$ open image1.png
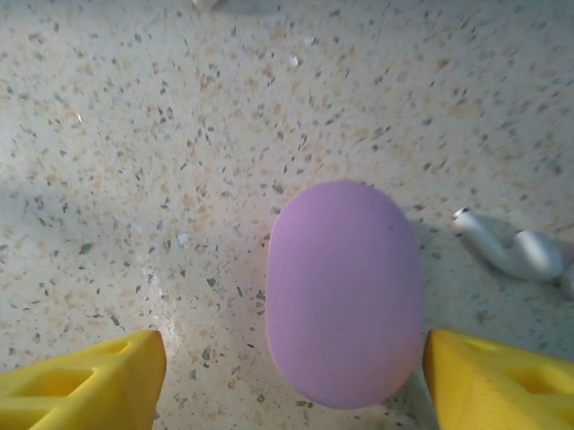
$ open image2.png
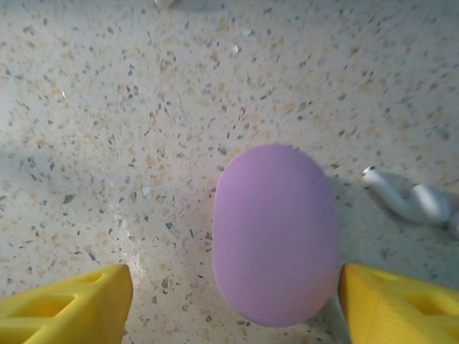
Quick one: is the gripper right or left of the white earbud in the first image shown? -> Left.
